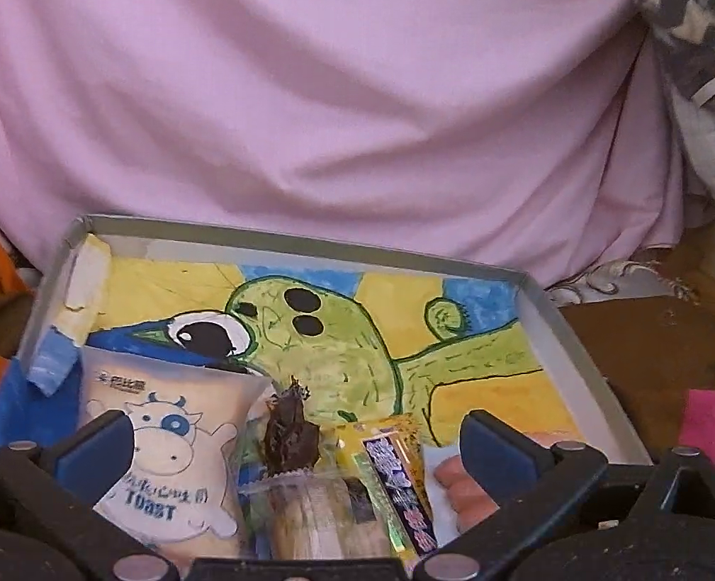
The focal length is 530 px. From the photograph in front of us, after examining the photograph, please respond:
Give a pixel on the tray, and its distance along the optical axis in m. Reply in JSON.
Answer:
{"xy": [584, 360], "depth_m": 0.360}

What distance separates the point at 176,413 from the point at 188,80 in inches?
8.34

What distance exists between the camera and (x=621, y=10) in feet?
1.34

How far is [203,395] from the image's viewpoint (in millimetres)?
248

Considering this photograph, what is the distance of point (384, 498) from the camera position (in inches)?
9.73

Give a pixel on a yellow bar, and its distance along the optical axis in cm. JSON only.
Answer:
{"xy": [398, 481], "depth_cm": 25.8}

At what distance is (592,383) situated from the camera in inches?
13.64

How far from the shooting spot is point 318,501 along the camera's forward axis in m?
0.21

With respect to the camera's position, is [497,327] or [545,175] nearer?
[497,327]

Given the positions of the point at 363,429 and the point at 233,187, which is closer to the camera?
the point at 363,429

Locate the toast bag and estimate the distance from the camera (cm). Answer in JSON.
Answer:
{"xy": [178, 458], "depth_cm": 21.6}

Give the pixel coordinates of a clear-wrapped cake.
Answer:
[315, 515]

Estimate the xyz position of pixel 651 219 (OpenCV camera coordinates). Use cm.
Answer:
(30.2, -7.1, 47.9)

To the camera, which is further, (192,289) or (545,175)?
(545,175)

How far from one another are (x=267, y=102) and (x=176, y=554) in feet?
0.93

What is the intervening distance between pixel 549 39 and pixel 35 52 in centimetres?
40.0

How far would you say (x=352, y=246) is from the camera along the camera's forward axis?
0.39m

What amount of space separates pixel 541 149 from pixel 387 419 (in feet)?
0.94

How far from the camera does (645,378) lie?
0.33 meters

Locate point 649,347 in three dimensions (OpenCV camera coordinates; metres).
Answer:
(0.221, 0.042, 0.355)

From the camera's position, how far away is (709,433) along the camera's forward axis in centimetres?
28.4
